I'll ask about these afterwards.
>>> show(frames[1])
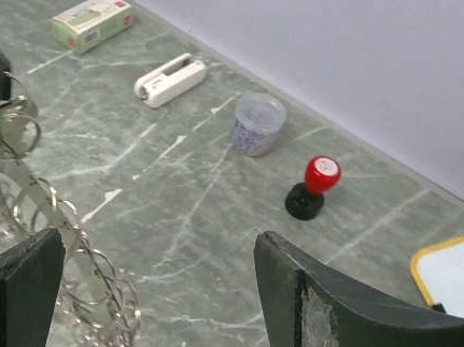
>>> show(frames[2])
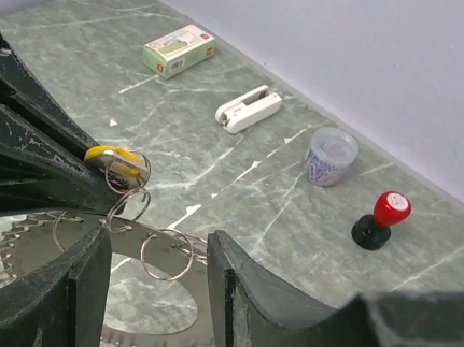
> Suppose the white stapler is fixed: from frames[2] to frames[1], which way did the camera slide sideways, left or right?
right
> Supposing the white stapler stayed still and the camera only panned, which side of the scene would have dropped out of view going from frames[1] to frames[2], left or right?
right
